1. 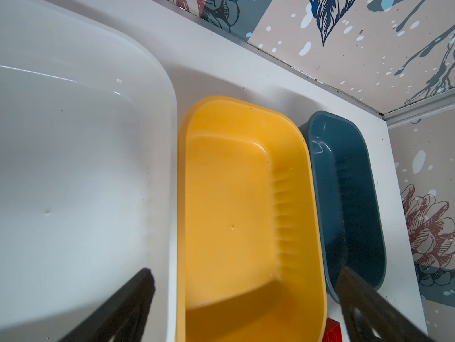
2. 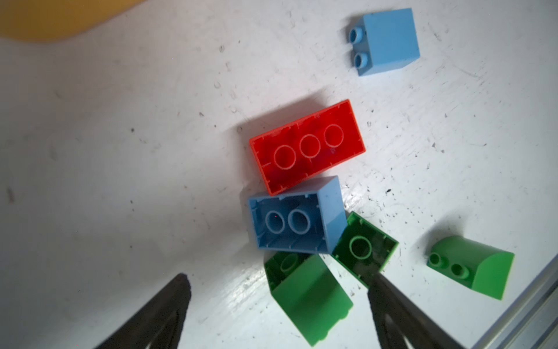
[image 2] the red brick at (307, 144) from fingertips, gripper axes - 0.019 m right, 0.048 m up, 0.050 m forward
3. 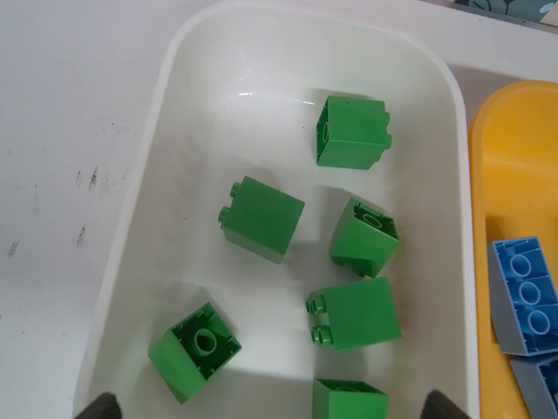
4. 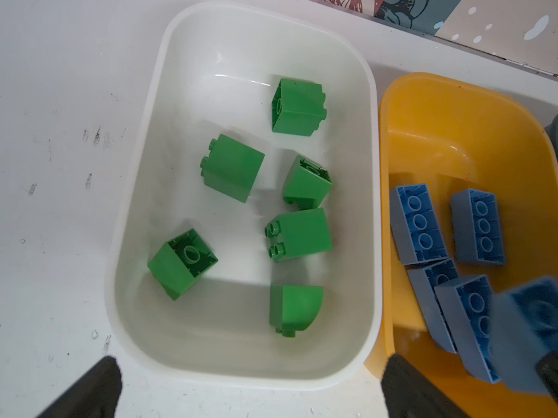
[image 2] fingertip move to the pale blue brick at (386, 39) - 0.074 m right, 0.102 m up, 0.090 m forward
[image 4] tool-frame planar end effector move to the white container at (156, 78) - 0.059 m left, 0.079 m up
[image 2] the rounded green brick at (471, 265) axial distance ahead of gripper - 0.027 m
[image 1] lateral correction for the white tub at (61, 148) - 0.151 m left
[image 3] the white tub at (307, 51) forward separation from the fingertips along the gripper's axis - 0.165 m
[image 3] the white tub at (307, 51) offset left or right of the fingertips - 0.027 m right
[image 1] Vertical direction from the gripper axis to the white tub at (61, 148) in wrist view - up
